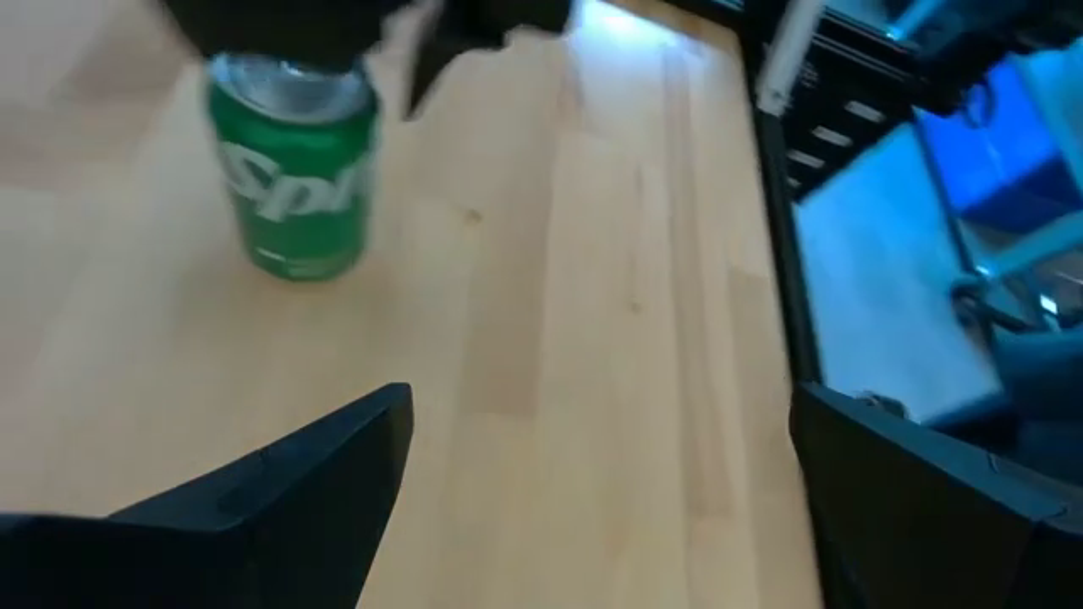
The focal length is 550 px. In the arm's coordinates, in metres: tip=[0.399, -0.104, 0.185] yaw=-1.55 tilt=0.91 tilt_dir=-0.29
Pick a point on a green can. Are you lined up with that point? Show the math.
Green can: at (295, 115)
Going straight down, the gripper lands at: (426, 525)
Error right in the picture ~ -0.083 m
Error up in the picture ~ 0.125 m
Picture right, in the arm's axes = (cos(yaw), sin(yaw)) = (cos(-1.55), sin(-1.55)) = (0.021, -1.000)
Picture up, in the arm's axes = (-sin(yaw), cos(yaw)) = (1.000, 0.021)
Move = error right * picture right + error up * picture up = -0.083 * (0.021, -1.000) + 0.125 * (1.000, 0.021) = (0.123, 0.086) m
Target = tip + move = (0.399, -0.104) + (0.123, 0.086) = (0.522, -0.018) m
Length of the move = sqrt(0.123**2 + 0.086**2) = 0.150 m
Lined up (within 0.02 m)? 0.150 >= 0.02, so no
